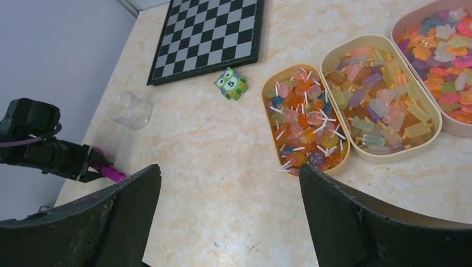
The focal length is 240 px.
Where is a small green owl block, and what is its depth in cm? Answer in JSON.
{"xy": [231, 84], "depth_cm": 48.8}
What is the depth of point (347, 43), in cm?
36.9
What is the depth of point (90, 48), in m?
0.79
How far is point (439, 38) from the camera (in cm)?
31.8
